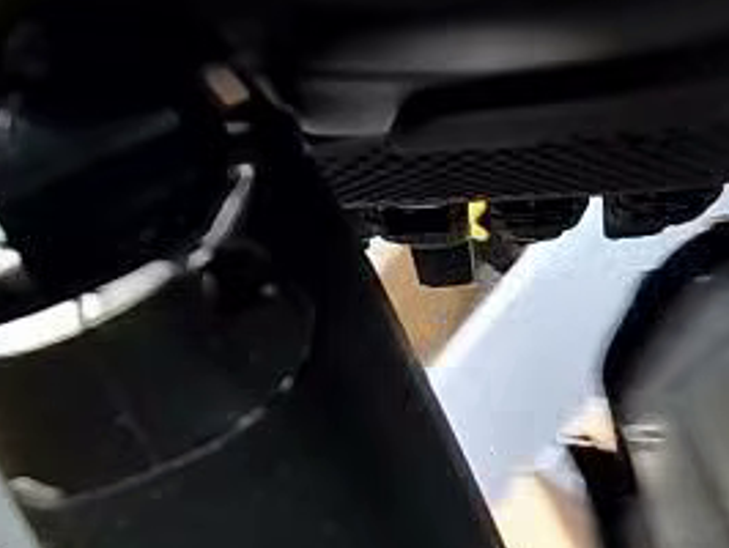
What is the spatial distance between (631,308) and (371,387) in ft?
1.211

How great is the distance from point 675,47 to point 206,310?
0.037m

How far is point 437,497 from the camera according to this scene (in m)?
0.063

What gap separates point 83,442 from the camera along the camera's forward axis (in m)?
0.058

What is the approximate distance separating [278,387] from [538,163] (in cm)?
3.4

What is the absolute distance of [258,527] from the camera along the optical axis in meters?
0.058

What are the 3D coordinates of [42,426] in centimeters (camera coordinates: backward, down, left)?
(-5.8, 1.1, 2.2)

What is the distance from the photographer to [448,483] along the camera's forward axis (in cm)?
6.4

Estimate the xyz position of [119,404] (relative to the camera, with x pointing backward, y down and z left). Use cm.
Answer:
(-5.7, 0.9, 1.7)

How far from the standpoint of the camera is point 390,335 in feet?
0.211

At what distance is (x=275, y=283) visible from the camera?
0.058m

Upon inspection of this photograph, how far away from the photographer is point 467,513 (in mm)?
65

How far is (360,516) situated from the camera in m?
0.059

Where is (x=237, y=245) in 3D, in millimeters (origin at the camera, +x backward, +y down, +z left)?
(-57, -2, 9)

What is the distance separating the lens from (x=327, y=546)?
59 millimetres
